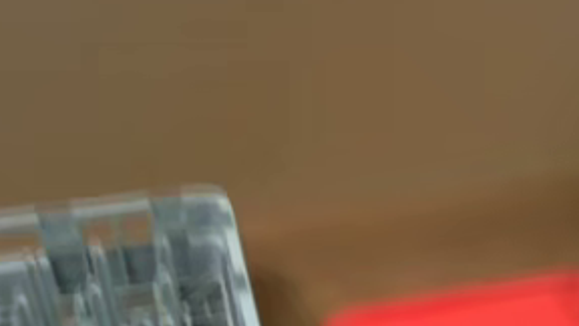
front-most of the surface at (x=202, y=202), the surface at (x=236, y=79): surface at (x=202, y=202)
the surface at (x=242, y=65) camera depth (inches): 25.9
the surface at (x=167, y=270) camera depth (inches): 22.0
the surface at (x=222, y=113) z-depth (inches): 26.7
